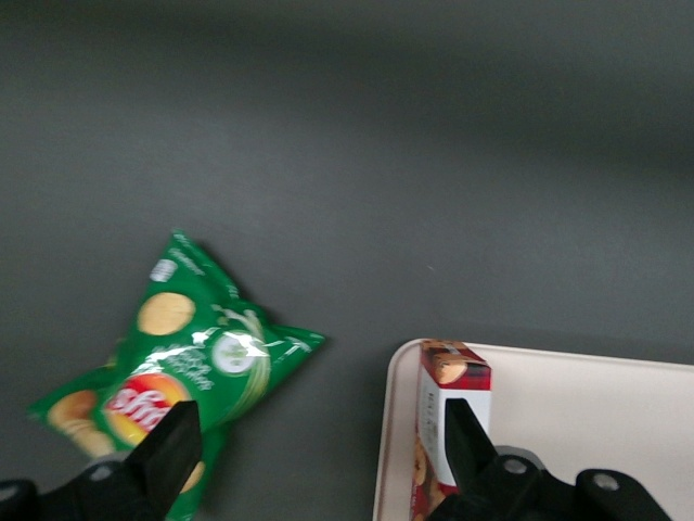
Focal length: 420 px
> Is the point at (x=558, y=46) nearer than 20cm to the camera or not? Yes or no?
no
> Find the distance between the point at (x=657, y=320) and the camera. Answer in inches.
15.6
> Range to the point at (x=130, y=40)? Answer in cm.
39.0
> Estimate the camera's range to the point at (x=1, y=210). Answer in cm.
37.7
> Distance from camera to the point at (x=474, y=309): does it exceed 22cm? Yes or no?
yes
